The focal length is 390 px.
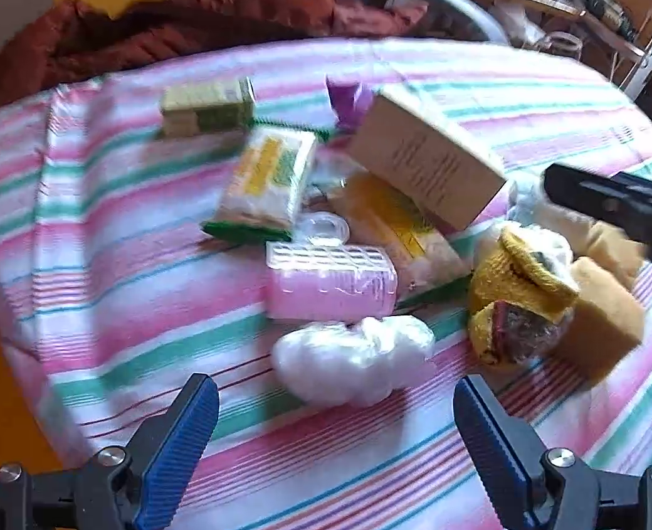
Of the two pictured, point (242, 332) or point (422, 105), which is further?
point (422, 105)

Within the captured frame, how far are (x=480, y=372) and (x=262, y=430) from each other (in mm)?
128

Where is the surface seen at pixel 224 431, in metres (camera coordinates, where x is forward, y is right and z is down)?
(0.171, -0.050, 0.081)

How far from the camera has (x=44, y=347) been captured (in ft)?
0.58

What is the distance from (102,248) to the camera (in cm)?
22.0

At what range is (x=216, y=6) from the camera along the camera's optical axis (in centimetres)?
40.0

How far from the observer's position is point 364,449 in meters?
0.18

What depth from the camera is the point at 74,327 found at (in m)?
0.19

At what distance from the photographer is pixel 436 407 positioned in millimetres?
193

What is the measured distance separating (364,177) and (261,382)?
5.75 inches

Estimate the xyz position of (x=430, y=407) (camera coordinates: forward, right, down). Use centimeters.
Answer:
(19.3, 5.6, 7.7)

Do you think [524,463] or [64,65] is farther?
[64,65]

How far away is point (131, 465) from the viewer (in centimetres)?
7.2

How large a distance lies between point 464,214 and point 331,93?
0.489 feet

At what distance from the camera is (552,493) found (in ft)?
0.21

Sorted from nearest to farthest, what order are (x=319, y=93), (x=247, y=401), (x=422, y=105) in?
(x=247, y=401)
(x=422, y=105)
(x=319, y=93)

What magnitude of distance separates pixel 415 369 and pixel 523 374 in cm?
9.2

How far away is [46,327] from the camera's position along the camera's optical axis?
0.18 metres

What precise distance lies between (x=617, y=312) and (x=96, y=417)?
0.989ft

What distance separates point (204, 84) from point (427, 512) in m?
0.32

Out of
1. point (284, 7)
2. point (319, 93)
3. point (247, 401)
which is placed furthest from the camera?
point (284, 7)

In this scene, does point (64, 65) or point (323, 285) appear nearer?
point (323, 285)

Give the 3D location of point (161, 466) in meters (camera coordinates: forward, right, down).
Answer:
(0.077, -0.040, 0.048)
